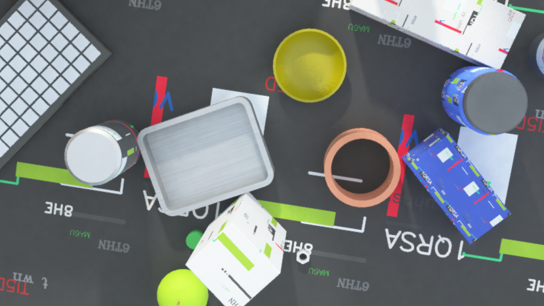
**is the camera less than 1.4 meters away from the jar at (485, 100)
Yes or no?**
Yes.

**How far does the camera sit from the point at (108, 192)? Report lengths in metres.**
1.066

**I'd like to know the distance between the can at (102, 152) and the point at (57, 4). Report lengths in metres.**
0.217

**Tell me the distance between the camera and the point at (150, 54). Report lengths in metres.**
1.041

